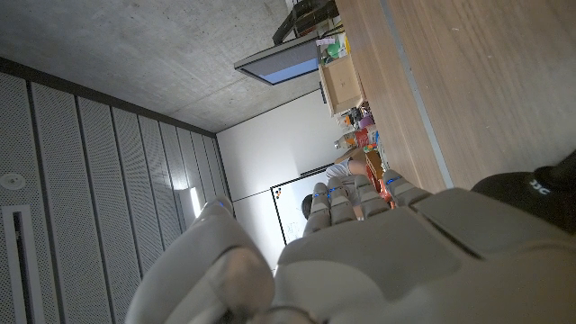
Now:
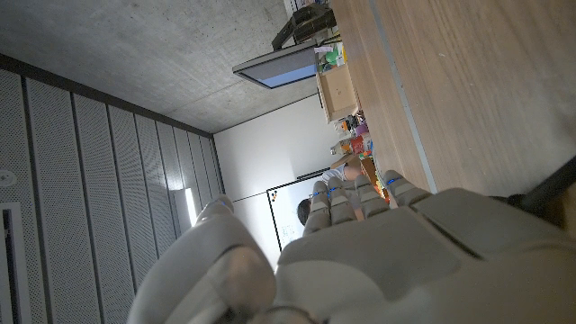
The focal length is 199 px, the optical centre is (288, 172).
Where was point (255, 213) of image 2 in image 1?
[259, 211]
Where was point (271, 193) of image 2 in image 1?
[275, 190]
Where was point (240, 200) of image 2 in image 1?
[245, 198]
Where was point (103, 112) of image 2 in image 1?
[108, 114]
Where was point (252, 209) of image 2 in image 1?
[256, 207]
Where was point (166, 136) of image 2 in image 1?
[170, 136]
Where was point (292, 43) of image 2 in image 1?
[292, 37]
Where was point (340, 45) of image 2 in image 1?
[342, 36]
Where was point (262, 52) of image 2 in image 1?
[263, 48]
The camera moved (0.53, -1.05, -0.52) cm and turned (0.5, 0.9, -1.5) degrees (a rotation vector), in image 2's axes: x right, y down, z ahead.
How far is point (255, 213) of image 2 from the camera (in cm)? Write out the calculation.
In image 1: (259, 211)
Lens distortion: small
Corrected for the turn = (259, 211) rotated by (-0.5, -0.9, 1.5) degrees = (255, 212)
Parallax in y = 212 - 213 = -1 px, too small to triangulate
Depth by eye: about 246.1 cm
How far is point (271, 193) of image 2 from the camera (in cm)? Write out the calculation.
In image 1: (275, 190)
Lens distortion: small
Corrected for the turn = (275, 190) rotated by (-0.5, -0.9, 1.5) degrees = (271, 191)
Parallax in y = 191 - 193 = -2 px, too small to triangulate
Depth by eye: about 217.3 cm
